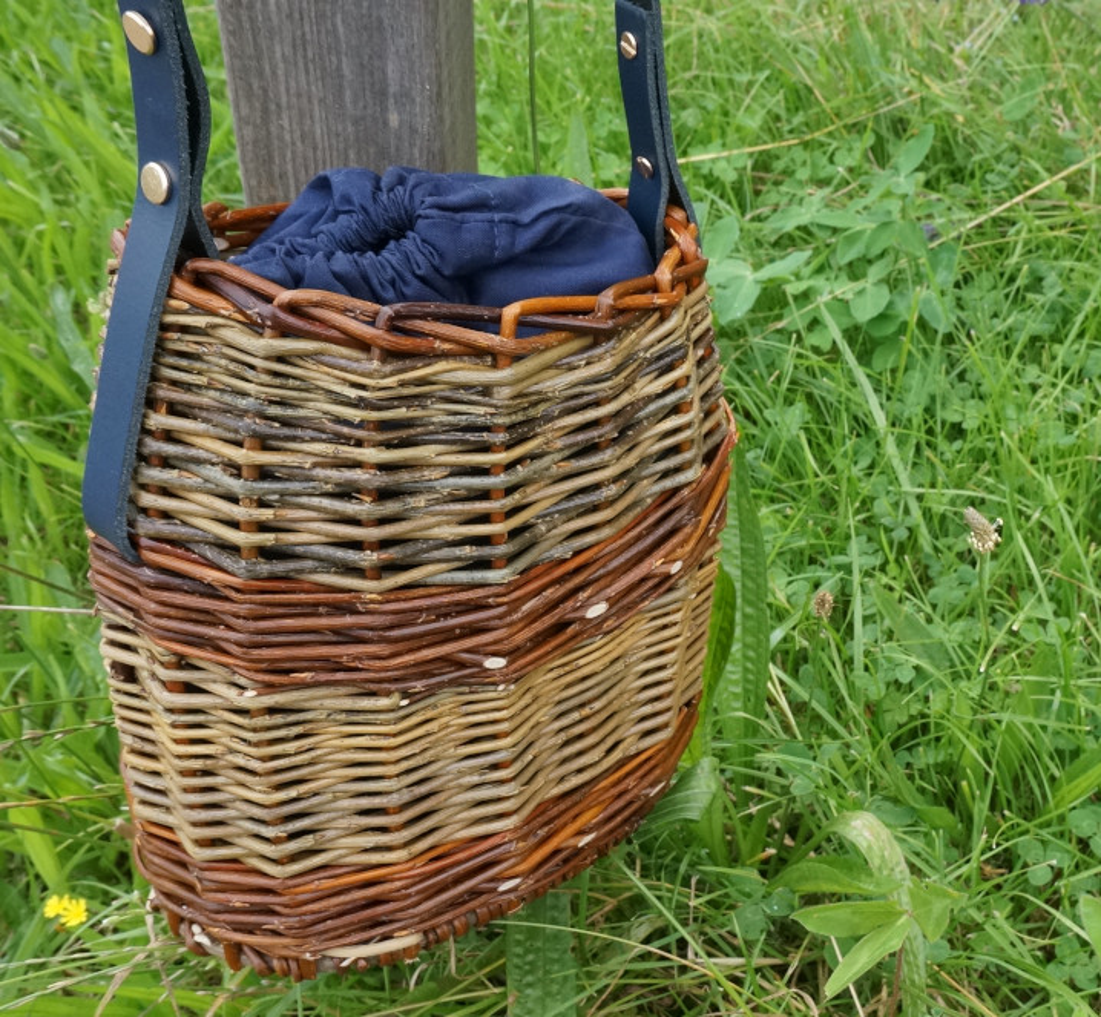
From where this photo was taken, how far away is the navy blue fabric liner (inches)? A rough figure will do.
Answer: 30 in
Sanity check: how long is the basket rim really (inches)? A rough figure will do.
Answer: 8 in
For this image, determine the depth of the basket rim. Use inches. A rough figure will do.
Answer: 27 in
